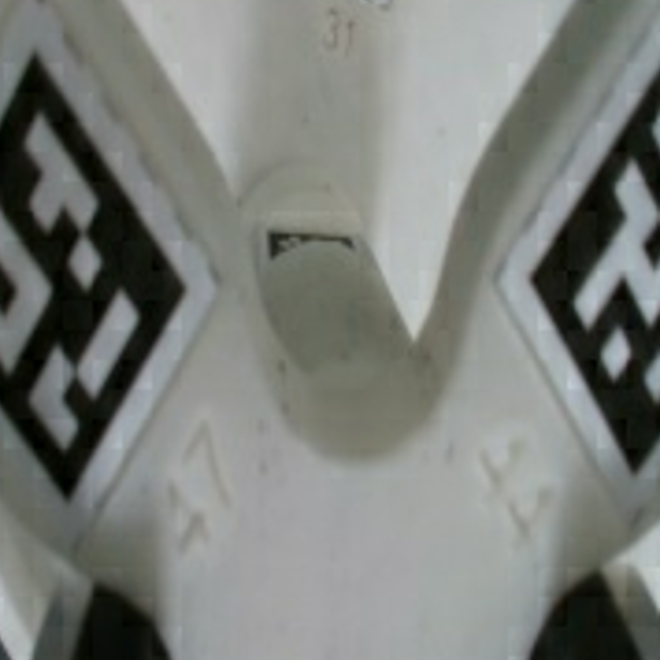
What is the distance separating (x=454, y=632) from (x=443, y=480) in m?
0.011

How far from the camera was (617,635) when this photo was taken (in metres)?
0.062

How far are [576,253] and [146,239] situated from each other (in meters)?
0.039

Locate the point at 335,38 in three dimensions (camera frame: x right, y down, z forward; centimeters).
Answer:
(0.1, -3.7, 13.3)

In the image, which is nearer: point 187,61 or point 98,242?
point 98,242

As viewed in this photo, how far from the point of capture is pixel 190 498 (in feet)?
0.187

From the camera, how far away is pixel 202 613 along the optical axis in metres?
0.060

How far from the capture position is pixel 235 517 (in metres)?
0.058

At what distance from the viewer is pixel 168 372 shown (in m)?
0.054

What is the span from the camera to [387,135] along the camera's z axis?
0.139 metres

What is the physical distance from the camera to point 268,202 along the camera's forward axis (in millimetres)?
131

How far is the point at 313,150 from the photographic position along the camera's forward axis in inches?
5.39

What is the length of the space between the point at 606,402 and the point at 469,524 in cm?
1.5

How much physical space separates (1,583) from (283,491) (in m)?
0.145

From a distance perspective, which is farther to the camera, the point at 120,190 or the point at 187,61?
the point at 187,61

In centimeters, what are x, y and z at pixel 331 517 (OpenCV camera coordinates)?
(0.0, 1.1, 5.9)

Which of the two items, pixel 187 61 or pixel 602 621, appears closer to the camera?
pixel 602 621

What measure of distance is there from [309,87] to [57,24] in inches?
3.61

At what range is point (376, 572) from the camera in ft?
0.201

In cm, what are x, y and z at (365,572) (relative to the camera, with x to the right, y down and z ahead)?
(0.4, 1.4, 6.1)

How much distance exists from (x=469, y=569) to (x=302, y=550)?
17mm
